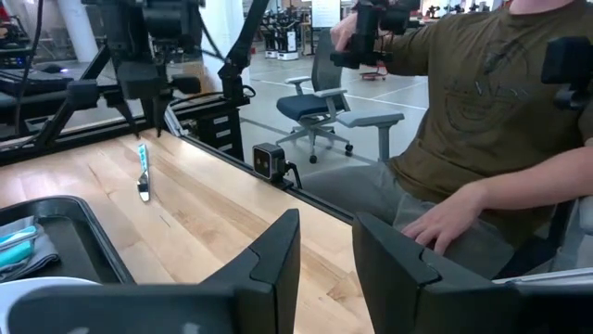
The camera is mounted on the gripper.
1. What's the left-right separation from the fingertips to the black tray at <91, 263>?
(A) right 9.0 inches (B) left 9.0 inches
(B) left 9.0 inches
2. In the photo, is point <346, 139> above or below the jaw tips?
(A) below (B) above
(B) above
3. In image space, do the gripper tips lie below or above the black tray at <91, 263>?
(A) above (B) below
(A) above
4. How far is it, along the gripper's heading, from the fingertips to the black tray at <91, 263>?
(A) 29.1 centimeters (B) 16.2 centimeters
(B) 16.2 centimeters
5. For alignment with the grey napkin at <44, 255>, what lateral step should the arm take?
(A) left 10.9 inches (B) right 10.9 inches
(A) left 10.9 inches
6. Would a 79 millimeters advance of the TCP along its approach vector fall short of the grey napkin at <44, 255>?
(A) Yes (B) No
(A) Yes
